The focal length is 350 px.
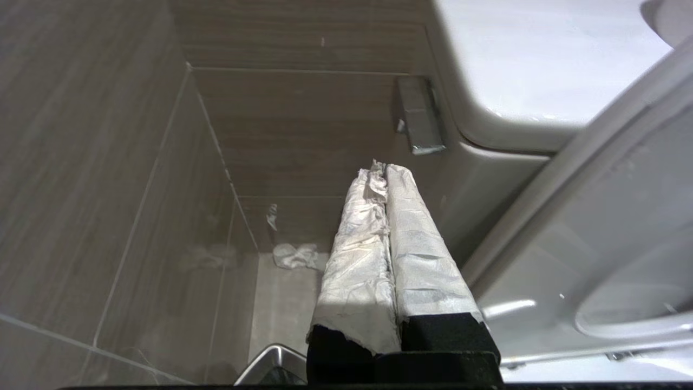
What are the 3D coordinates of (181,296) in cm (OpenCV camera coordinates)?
(-21.9, 12.8, 45.6)

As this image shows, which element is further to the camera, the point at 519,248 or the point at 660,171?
the point at 519,248

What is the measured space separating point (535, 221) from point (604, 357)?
31.2 centimetres

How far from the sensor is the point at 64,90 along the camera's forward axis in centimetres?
24.5

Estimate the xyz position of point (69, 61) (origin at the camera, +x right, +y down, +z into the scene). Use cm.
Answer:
(-20.3, -10.1, 25.1)

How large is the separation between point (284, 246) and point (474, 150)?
72.3cm

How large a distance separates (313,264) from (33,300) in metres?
0.73

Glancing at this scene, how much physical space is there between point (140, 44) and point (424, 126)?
0.30 metres

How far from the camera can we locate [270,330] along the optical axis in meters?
0.85

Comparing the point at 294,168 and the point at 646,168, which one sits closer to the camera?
the point at 646,168

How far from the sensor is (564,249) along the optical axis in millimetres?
242

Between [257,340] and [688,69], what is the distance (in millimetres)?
877

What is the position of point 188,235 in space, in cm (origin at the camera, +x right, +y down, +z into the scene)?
(-22.0, 5.0, 48.3)

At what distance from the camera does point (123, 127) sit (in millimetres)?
322

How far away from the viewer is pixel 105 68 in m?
0.29

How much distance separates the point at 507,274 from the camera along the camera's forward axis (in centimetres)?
26.2

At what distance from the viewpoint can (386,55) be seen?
0.48 metres

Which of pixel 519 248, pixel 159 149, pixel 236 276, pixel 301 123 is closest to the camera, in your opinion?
pixel 519 248

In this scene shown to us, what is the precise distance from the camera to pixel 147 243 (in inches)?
14.35

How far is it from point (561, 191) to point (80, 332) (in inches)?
13.83

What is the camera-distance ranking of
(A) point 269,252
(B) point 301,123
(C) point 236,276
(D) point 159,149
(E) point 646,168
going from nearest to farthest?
(E) point 646,168
(D) point 159,149
(B) point 301,123
(C) point 236,276
(A) point 269,252

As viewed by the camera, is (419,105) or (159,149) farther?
(159,149)

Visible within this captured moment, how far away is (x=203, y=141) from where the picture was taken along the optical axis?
0.54m
